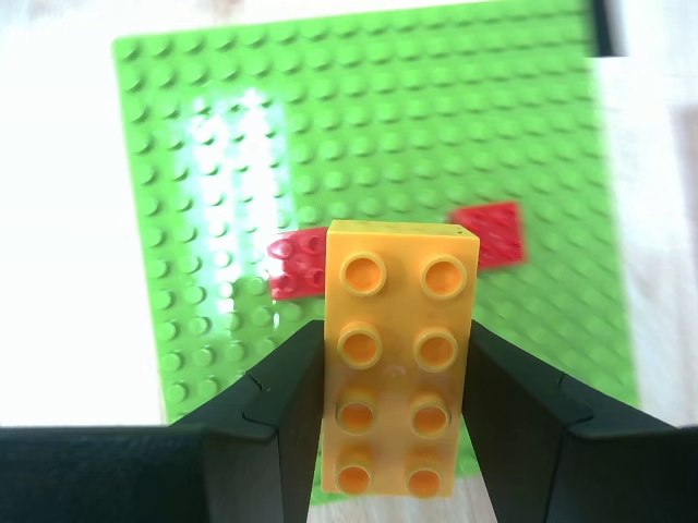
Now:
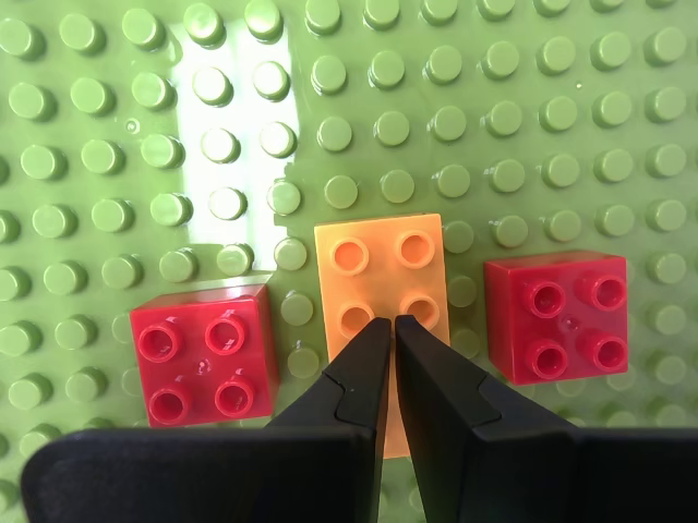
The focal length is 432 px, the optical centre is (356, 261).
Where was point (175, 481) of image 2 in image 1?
on the gripper
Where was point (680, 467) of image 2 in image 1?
on the gripper
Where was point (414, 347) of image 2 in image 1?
on the gripper
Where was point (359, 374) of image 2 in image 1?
on the gripper
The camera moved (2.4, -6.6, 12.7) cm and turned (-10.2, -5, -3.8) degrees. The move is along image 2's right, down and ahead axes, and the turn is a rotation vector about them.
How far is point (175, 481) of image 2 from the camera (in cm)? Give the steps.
In image 1: it moves with the camera, so can't triangulate
Depth ≈ 3.5 cm
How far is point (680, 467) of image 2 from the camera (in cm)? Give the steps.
In image 1: it moves with the camera, so can't triangulate
Depth ≈ 3.6 cm
